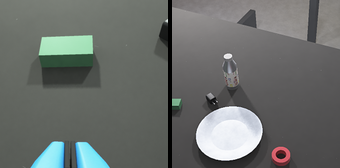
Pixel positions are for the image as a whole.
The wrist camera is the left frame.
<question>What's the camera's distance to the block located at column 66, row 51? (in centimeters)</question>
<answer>26.8 centimetres</answer>
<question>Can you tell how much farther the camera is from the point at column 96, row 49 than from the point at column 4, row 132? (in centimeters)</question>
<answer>7.5 centimetres</answer>
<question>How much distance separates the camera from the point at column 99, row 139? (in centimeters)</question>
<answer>21.9 centimetres</answer>
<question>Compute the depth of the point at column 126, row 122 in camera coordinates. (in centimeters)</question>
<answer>23.0 centimetres</answer>
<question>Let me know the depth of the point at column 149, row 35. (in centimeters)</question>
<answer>31.3 centimetres</answer>
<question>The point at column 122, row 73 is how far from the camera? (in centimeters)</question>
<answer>27.2 centimetres</answer>
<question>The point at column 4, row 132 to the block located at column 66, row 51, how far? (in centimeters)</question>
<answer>11.7 centimetres</answer>
